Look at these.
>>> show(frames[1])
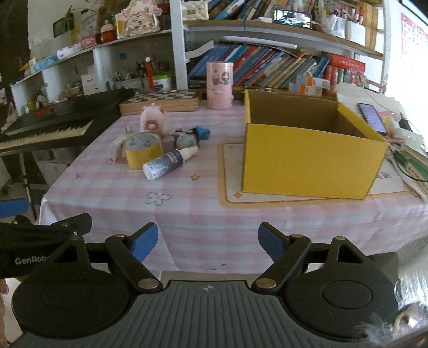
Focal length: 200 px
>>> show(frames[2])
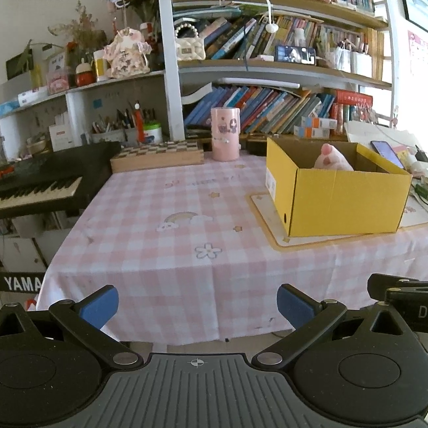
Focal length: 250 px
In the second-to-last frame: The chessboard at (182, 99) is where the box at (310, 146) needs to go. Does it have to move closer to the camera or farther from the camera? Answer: farther
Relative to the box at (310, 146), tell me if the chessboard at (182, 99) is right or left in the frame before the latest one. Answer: left
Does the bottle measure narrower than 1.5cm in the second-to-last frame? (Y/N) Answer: N
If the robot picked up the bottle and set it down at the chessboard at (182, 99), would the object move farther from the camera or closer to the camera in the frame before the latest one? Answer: farther
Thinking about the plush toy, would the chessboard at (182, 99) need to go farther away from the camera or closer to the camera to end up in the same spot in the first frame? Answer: closer
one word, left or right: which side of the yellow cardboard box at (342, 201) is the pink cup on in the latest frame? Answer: left
